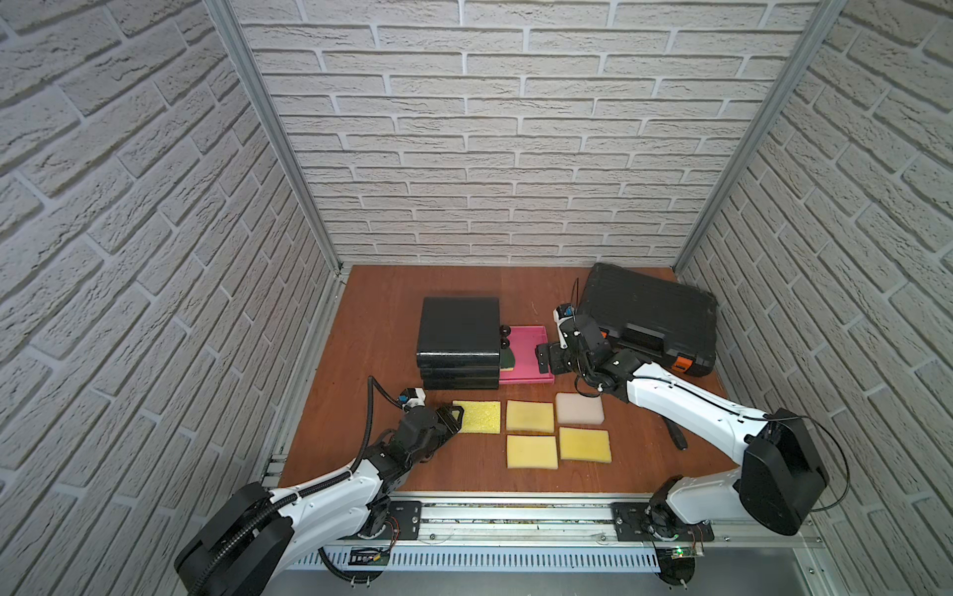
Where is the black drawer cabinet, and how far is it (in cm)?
(459, 338), 83.5 cm
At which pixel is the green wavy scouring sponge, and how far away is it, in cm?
(507, 363), 96.6 cm
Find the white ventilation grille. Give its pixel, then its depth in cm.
(374, 560), 72.1 cm
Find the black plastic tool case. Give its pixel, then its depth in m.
(673, 324), 1.001 m
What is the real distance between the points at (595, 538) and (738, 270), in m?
0.773
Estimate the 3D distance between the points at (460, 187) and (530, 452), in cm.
73.6
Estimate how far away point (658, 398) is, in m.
0.542
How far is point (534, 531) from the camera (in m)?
0.750
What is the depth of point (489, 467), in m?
0.828
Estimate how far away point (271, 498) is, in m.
0.466
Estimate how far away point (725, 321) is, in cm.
103.0
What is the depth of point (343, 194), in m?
1.059
